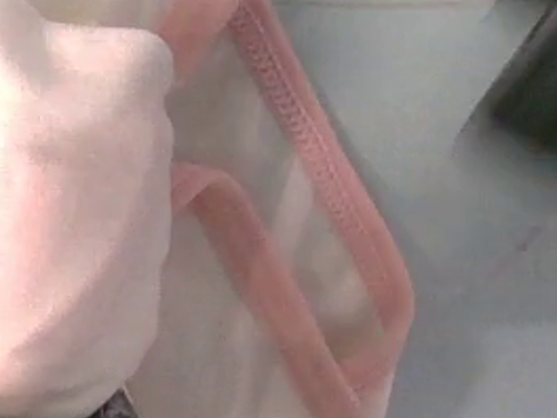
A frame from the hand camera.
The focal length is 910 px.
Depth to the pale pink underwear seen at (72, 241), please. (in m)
0.115 m.
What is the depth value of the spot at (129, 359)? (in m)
0.125 m.
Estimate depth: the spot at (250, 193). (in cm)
15.7 cm.
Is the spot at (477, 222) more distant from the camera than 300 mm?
Nope.
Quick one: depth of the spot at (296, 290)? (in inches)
6.3 in.
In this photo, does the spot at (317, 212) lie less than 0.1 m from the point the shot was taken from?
Nope.
